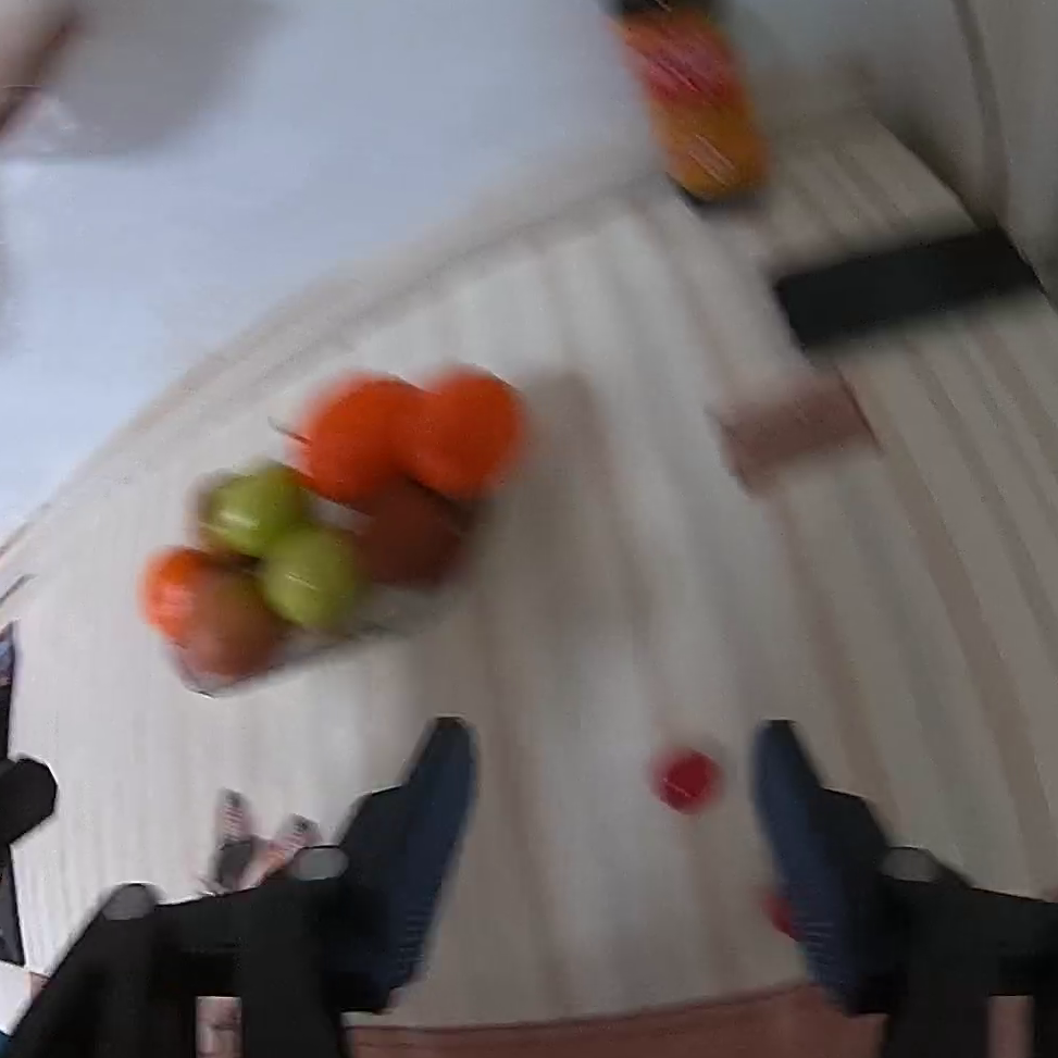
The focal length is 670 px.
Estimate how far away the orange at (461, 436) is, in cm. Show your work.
Actual span ≈ 6.0 cm
Edges: (431, 489), (495, 378)
Span in the image = √((495 − 431)² + (489 − 378)²) = 128 px
Depth = focal length × actual span / span in the image = 670 × 6.0 / 128 = 31.4 cm
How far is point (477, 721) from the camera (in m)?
0.32
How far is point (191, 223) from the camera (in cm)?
34.6
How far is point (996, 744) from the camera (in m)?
0.24
